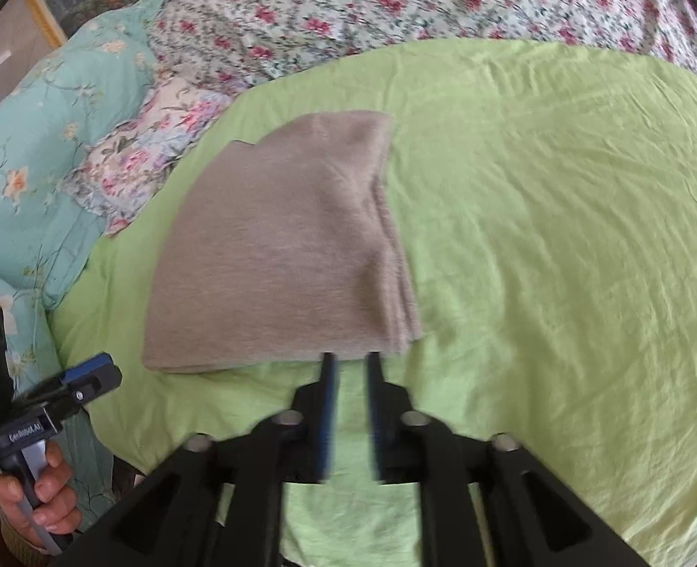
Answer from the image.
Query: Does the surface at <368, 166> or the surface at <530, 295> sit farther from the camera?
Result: the surface at <368, 166>
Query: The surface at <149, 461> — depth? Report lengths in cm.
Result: approximately 20.8 cm
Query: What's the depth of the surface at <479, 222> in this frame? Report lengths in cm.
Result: approximately 23.2 cm
